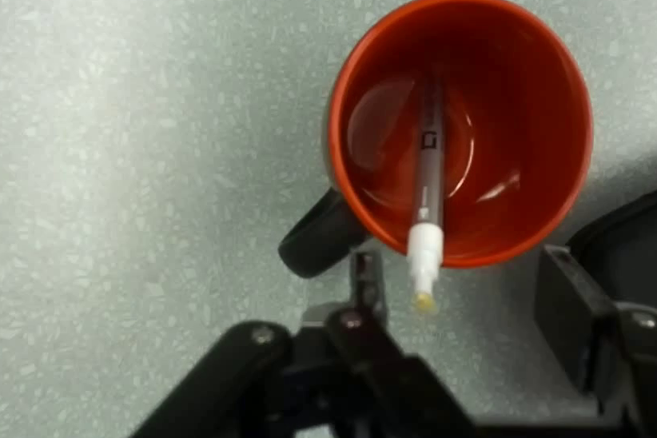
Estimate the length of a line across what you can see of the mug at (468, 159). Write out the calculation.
Actual size ≈ 8.6 cm
Edge pixels: (328, 112), (575, 196)
Apparent size = sqrt((575 - 328)^2 + (196 - 112)^2) = 261 px
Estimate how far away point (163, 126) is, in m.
0.26
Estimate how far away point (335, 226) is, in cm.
19.6
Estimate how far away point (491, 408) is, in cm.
28.8
